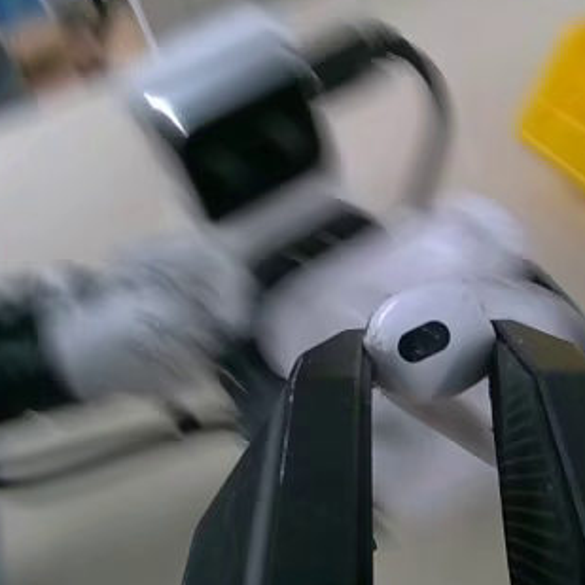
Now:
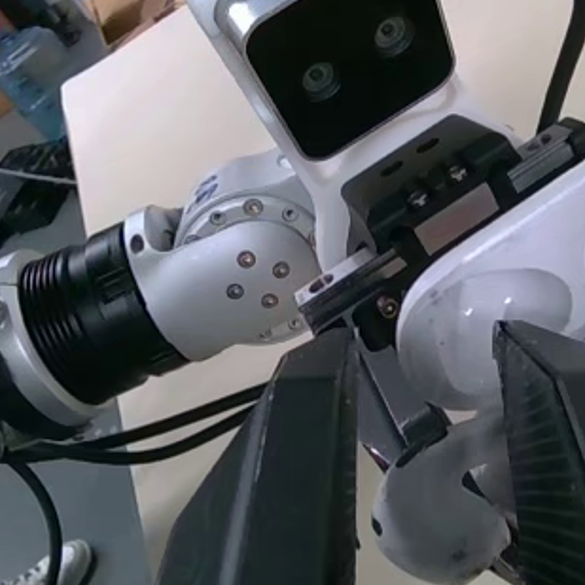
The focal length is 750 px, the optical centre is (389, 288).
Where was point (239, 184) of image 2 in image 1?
[150, 260]
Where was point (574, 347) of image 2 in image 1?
on the gripper
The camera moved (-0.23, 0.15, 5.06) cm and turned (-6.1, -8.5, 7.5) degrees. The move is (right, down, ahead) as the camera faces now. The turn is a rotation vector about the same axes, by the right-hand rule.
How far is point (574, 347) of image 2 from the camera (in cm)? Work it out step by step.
Same point in image 1: it moves with the camera, so can't triangulate
Estimated depth: about 8.6 cm
